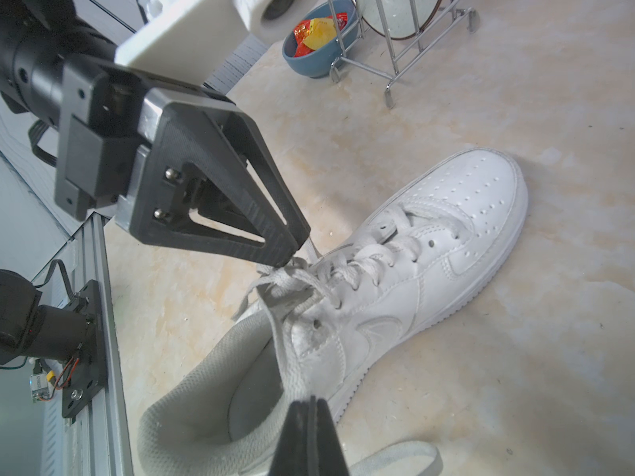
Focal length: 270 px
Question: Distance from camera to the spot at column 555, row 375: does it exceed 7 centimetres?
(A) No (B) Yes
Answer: (B)

